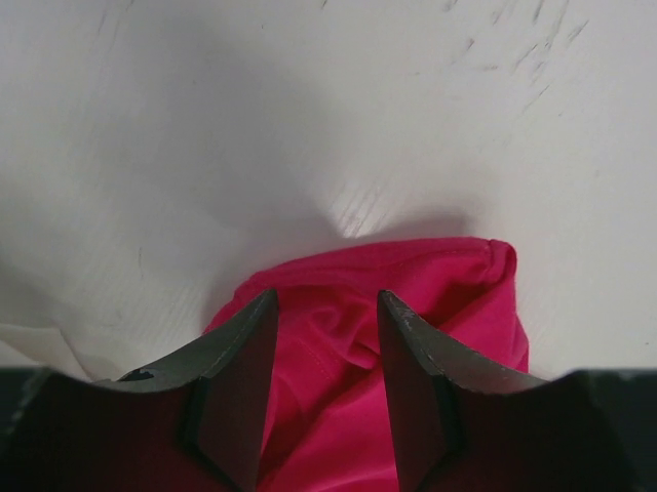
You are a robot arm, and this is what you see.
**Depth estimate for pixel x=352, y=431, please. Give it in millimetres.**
181 mm

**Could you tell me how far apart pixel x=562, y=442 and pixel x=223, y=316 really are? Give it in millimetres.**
136 mm

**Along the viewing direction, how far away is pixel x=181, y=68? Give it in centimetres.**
14.0 cm

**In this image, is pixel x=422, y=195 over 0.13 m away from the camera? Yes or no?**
Yes

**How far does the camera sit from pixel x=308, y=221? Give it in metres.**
0.165 m

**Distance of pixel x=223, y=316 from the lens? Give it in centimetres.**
15.7 cm

